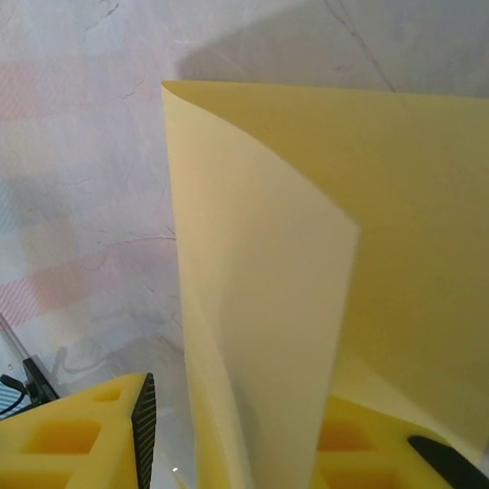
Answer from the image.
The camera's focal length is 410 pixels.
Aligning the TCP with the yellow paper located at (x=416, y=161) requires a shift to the right.
